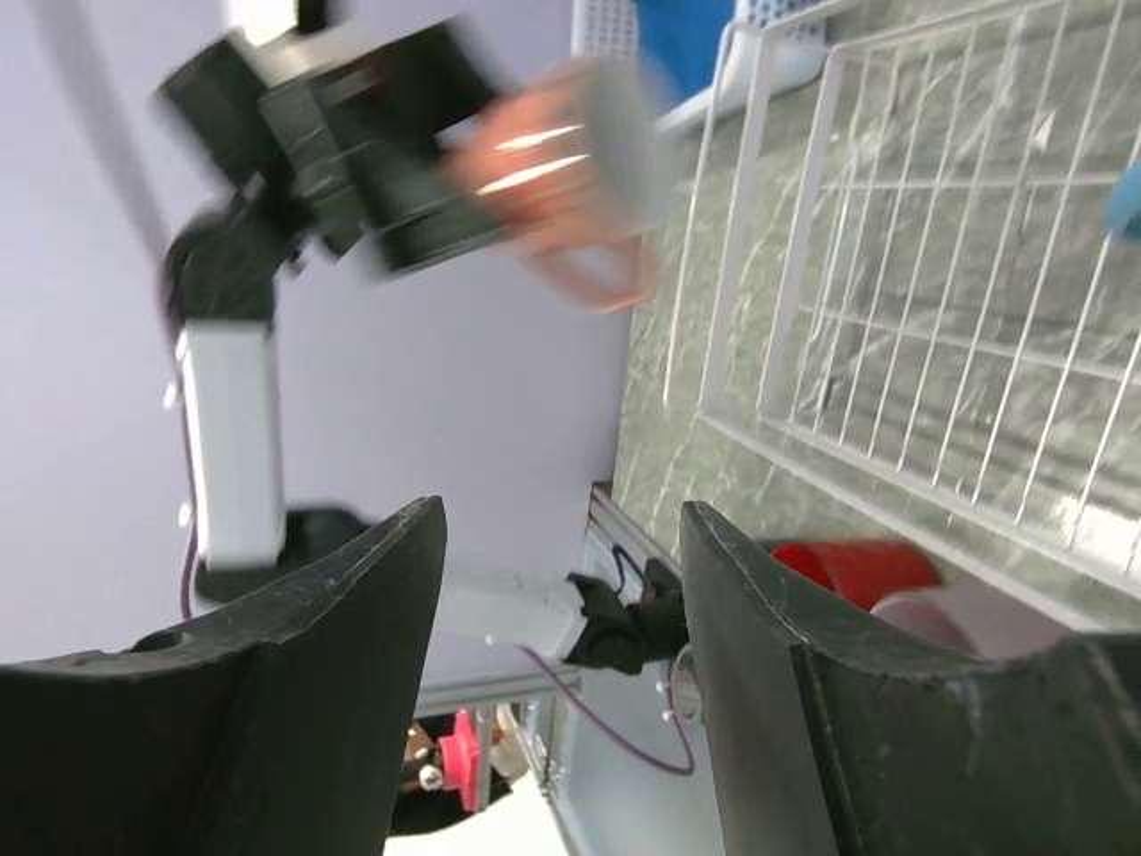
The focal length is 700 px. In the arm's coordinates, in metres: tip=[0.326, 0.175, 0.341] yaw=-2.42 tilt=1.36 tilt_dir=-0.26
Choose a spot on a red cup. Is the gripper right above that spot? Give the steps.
Red cup: at (865, 571)
Where the gripper would land: right of the picture
Error right in the picture ~ -0.206 m
Error up in the picture ~ -0.053 m
Picture right, in the arm's axes = (cos(yaw), sin(yaw)) = (cos(-2.42), sin(-2.42)) = (-0.751, -0.661)
Picture up, in the arm's axes = (-sin(yaw), cos(yaw)) = (0.661, -0.751)
Move = error right * picture right + error up * picture up = -0.206 * (-0.751, -0.661) + (-0.053) * (0.661, -0.751) = (0.120, 0.176) m
New position = tip + move = (0.326, 0.175) + (0.120, 0.176) = (0.446, 0.351) m
Length of the move = sqrt(0.120**2 + 0.176**2) = 0.213 m
Lined up (within 0.02 m)? 0.213 >= 0.02, so no
